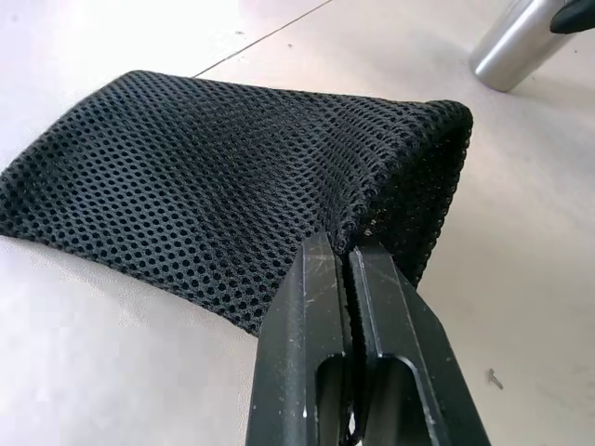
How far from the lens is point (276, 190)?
0.140 m

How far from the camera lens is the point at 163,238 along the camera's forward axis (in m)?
0.141

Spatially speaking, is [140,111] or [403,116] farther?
[140,111]

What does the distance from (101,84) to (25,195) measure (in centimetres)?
7.7

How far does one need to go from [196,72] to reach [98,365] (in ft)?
0.549

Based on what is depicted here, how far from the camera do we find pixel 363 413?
0.063m

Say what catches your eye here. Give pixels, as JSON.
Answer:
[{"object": "black mesh drawstring pouch", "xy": [232, 177]}]

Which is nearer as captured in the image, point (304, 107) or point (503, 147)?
point (304, 107)

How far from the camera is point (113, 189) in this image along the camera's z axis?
154 mm

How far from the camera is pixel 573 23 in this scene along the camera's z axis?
23.8 centimetres

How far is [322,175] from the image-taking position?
13.2 cm

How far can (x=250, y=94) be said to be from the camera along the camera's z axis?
0.172m

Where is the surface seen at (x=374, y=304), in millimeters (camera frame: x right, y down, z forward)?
(14, 14, 66)

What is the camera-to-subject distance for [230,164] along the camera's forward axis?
0.504ft

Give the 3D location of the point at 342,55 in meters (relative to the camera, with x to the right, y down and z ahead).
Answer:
(0.032, -0.122, 0.262)

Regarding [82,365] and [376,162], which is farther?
[82,365]

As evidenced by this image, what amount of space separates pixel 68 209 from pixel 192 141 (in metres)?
0.058

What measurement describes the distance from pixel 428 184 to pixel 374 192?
0.116 feet
